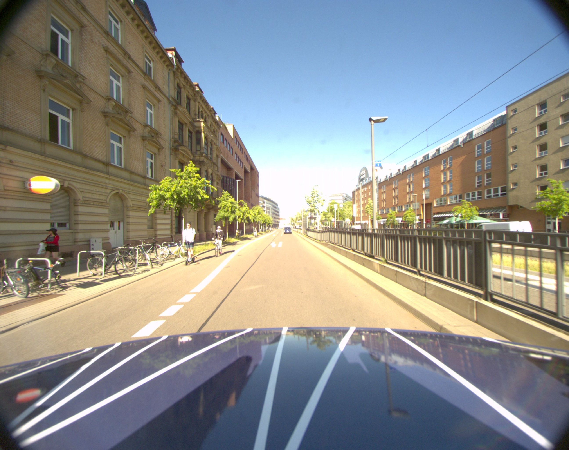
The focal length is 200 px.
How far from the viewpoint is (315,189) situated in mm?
21231

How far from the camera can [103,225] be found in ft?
36.5

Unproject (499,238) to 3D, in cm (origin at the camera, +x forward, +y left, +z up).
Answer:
(1305, -1396, -75)

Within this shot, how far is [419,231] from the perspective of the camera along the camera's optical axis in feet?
69.6

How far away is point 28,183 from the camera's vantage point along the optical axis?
772cm

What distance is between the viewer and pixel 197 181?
44.9 feet

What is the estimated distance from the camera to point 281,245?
1830 centimetres

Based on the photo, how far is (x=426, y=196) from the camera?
5193cm

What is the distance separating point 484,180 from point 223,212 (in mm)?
43698

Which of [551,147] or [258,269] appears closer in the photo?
[258,269]

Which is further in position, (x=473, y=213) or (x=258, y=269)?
(x=473, y=213)

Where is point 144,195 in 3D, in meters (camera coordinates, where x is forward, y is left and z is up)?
(14.34, 10.13, 2.25)

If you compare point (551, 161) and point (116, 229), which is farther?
point (551, 161)

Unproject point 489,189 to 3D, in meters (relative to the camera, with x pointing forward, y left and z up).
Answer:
(36.51, -37.26, 6.85)

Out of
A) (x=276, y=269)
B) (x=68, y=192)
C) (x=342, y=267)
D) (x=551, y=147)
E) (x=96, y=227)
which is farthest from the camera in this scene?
(x=551, y=147)

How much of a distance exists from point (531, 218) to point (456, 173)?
15.3 metres

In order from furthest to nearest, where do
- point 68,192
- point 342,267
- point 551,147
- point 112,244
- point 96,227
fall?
point 551,147 > point 112,244 > point 96,227 > point 68,192 > point 342,267

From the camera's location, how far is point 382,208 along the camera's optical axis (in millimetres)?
72499

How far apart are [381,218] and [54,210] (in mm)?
67811

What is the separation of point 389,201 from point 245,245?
62660 millimetres

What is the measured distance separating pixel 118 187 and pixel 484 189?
50.1m

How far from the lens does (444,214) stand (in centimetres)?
4383

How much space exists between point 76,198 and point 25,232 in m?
2.50
